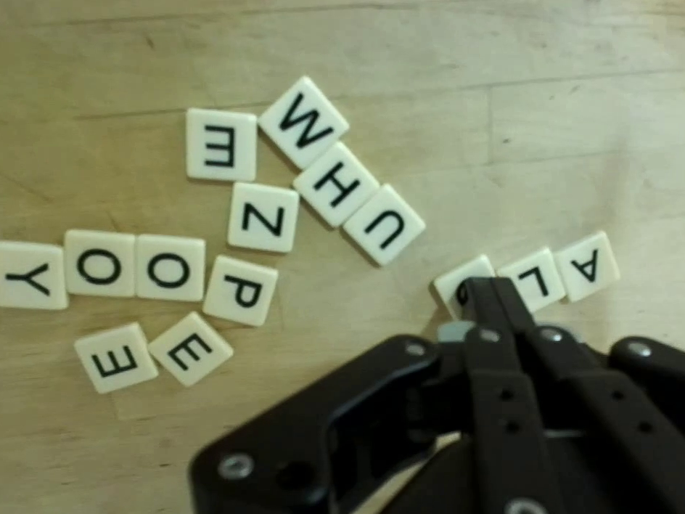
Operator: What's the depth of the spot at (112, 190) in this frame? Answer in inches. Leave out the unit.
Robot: 6.2
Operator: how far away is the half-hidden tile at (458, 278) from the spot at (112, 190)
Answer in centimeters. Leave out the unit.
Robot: 10.6
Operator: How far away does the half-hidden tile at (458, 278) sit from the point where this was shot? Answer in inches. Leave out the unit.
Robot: 6.7
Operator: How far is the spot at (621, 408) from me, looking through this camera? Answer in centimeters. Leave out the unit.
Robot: 8.9
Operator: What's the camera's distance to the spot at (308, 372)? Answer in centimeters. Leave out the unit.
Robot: 17.6
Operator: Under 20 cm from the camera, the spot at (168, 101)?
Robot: Yes.
